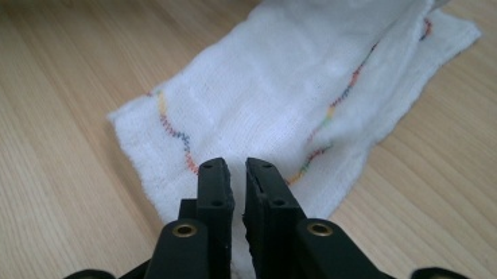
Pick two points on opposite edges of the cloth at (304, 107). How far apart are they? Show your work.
True size ≈ 12.5 cm
Endpoints: (235, 30), (361, 170)
Size in the image = √((361 - 235)² + (170 - 30)²) = 188 px
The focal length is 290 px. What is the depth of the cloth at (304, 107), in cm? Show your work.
Distance = focal length × true size / size in the image = 290 × 12.5 / 188 = 19.3 cm
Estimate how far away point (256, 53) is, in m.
0.20
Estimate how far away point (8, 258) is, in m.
0.14
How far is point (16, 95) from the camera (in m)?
0.18
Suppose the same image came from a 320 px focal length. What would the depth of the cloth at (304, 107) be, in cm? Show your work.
Distance = focal length × true size / size in the image = 320 × 12.5 / 188 = 21.3 cm
